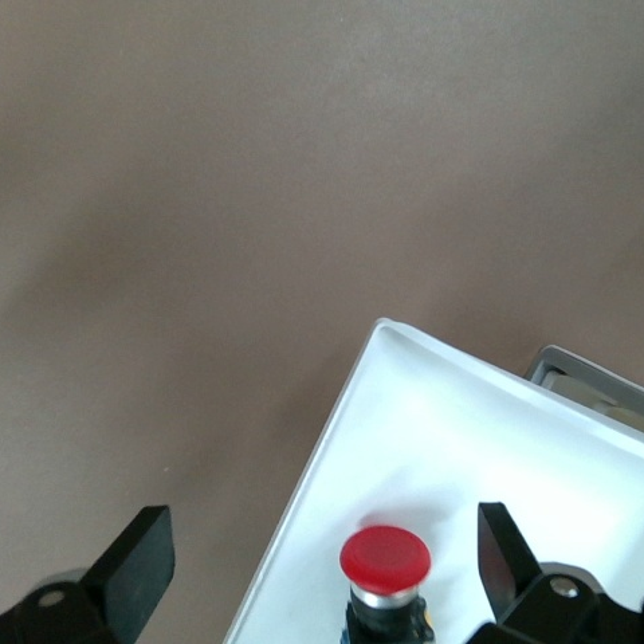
width of the red button at (x=384, y=557) (centimeters)? Roughly is fine.
around 4 cm
How far is the red button at (x=384, y=557) from me, looking through this camera (centimeters)? Roughly is fine.
around 22 cm
